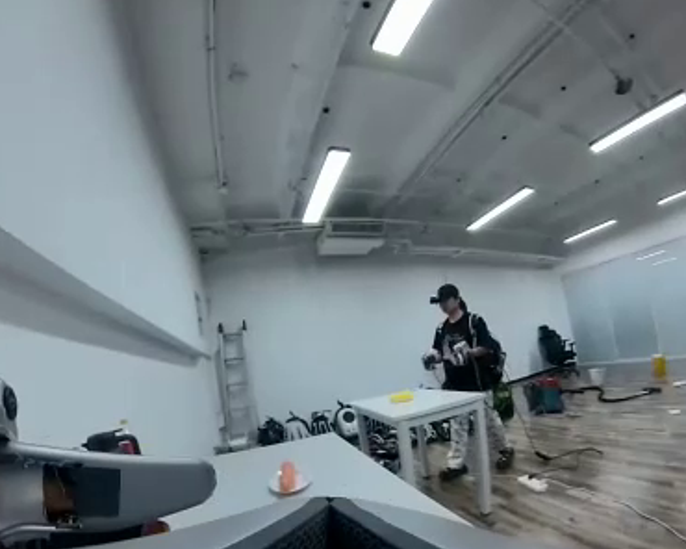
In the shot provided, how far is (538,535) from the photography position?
822 millimetres

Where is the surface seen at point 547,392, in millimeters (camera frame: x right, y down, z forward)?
(2381, 1205, 2641)

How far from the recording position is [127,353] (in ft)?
4.08

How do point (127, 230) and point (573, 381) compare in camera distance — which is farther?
point (573, 381)

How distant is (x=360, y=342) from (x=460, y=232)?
2639 millimetres

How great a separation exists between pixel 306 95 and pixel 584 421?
3810mm

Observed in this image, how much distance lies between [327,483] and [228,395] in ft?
10.00

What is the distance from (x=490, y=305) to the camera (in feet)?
16.05

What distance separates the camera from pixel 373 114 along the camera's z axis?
270.4 cm

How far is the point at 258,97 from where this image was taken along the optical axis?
216.1cm

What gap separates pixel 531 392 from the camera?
2.81 m

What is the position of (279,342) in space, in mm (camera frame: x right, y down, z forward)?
(-852, 875, 3604)

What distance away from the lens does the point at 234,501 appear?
51.6 cm

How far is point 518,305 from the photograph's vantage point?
5.14 meters

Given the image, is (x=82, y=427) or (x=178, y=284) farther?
(x=178, y=284)

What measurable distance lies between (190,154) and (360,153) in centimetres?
173.3

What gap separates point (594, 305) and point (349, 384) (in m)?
5.25

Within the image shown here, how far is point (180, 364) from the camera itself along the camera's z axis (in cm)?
215.7

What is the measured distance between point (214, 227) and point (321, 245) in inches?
55.40

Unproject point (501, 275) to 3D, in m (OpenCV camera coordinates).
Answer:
(3.095, -0.098, 5.259)

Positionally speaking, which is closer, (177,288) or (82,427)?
(82,427)

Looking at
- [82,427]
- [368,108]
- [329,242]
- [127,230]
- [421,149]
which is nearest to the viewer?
[82,427]

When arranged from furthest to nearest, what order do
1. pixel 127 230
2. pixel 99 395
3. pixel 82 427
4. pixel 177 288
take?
pixel 177 288 > pixel 127 230 > pixel 99 395 > pixel 82 427
